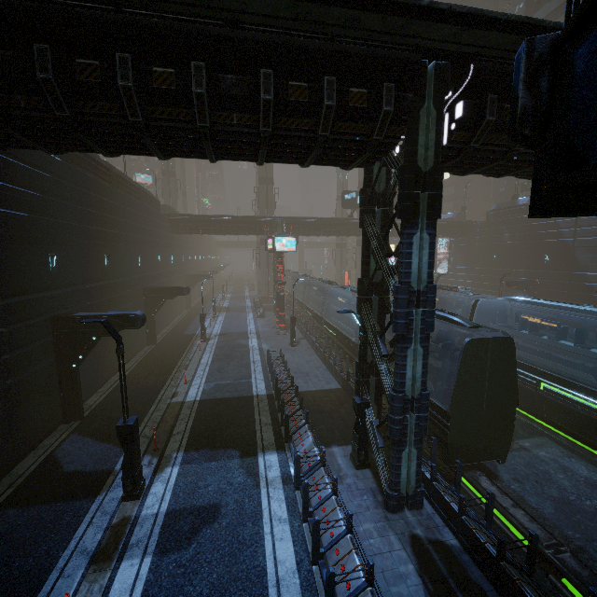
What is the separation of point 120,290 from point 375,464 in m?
18.7

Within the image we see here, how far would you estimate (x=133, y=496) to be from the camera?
9.12 metres

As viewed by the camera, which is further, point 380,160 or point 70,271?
point 70,271

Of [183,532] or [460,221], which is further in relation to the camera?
[460,221]

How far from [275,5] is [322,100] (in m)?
1.76

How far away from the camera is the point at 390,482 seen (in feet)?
28.5

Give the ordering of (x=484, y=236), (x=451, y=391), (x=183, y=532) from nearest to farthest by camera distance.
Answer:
1. (x=183, y=532)
2. (x=451, y=391)
3. (x=484, y=236)

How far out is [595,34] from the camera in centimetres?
203

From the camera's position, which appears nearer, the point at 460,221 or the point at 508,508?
the point at 508,508

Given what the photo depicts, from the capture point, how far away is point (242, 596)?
6.61m

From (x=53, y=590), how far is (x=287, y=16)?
13.3 m

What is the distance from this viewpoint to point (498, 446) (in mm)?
10875

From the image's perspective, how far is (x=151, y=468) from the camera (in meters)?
10.6

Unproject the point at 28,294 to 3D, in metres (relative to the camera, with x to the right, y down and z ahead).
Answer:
(-10.93, -0.17, 12.08)

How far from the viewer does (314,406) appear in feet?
49.2

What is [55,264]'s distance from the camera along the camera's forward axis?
43.9 feet

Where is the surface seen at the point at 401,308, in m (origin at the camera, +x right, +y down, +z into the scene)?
(2.70, 0.26, 7.82)

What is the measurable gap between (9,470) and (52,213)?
10157 millimetres

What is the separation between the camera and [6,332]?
1037cm

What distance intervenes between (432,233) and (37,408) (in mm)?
15962

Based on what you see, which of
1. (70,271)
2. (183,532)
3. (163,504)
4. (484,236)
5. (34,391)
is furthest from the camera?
(484,236)

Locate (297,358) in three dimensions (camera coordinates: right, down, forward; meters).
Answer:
(-0.10, 4.43, 21.98)

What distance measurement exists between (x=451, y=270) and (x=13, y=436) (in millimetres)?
48826
